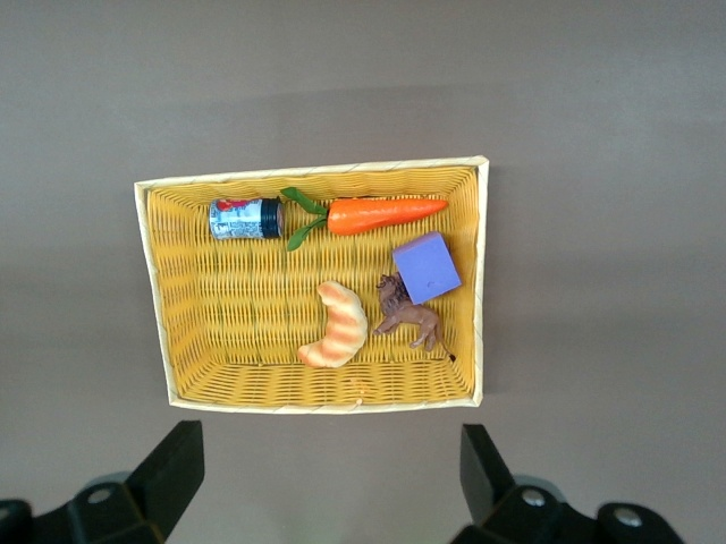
Input: my fingertips and the yellow basket at pixel (x=319, y=401): how far apart? A rough figure will do.
Output: 40 centimeters.
